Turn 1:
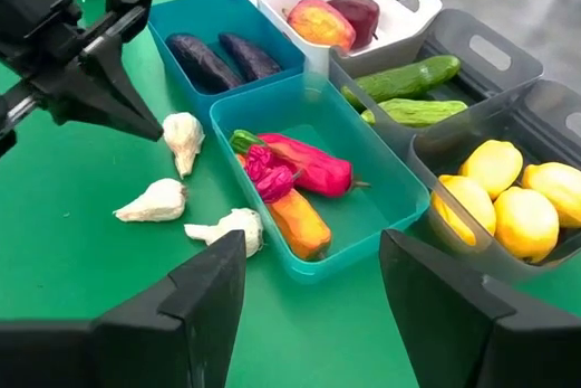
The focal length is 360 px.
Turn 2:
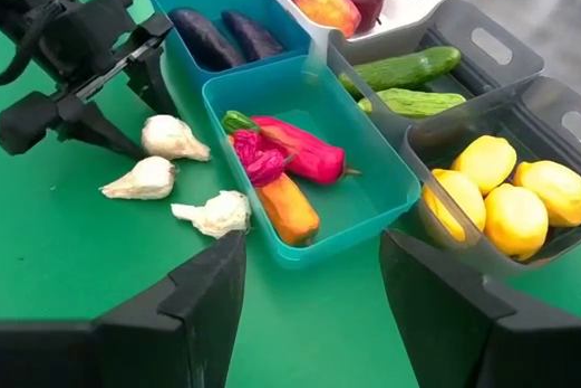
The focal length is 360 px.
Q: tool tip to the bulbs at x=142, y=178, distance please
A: 24.9 centimetres
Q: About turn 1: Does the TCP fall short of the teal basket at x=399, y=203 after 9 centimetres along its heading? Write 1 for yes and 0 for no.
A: 1
